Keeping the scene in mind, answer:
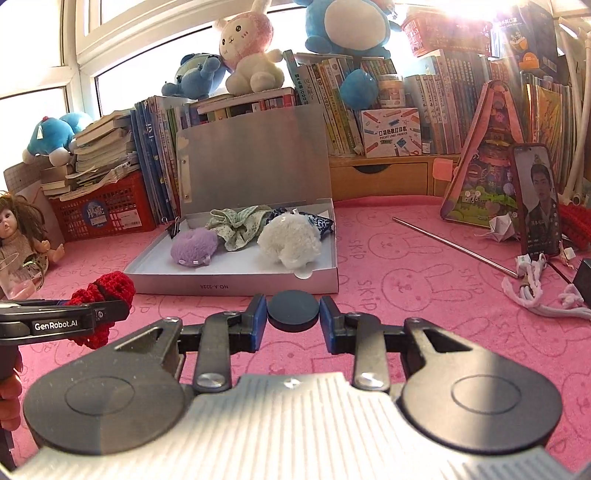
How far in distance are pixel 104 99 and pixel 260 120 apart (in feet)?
2.171

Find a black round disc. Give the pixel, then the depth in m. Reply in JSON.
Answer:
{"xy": [293, 310], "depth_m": 0.128}

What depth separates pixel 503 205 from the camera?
34.8 cm

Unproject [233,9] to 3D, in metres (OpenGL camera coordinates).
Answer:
(-0.157, 0.596, -0.531)

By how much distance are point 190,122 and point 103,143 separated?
22.3 centimetres

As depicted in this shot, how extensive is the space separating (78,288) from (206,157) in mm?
361

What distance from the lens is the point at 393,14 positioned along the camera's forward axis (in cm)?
47.0

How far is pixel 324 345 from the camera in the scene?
0.788 ft

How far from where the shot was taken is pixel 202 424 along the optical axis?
1.64 inches

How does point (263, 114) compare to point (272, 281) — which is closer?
point (272, 281)

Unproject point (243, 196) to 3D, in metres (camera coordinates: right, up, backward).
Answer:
(-0.095, 0.076, -0.527)

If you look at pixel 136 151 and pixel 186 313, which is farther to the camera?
pixel 136 151

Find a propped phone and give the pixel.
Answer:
(537, 201)

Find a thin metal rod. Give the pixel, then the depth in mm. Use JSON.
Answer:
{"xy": [454, 246], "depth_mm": 345}

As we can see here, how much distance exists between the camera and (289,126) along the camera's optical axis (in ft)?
1.608

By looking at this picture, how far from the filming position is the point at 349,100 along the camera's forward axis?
0.479 m

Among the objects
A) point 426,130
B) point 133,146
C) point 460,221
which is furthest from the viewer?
point 133,146

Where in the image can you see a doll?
(22, 236)

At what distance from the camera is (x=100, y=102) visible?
2.295ft

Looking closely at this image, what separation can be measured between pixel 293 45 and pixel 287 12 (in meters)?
0.137

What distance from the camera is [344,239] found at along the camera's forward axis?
0.417 meters
